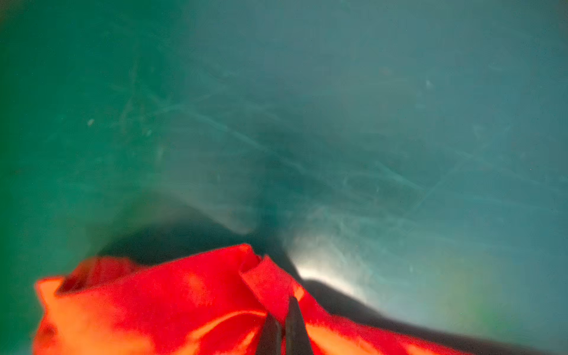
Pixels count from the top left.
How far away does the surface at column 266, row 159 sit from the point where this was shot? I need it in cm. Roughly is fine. 9
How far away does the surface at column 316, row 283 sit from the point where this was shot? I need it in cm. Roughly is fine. 11
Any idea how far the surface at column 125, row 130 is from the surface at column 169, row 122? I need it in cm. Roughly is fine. 2
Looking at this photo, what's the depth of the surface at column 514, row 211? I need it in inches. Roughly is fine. 4
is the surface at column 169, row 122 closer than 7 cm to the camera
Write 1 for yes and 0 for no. 0
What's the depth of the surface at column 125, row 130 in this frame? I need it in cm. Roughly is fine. 9
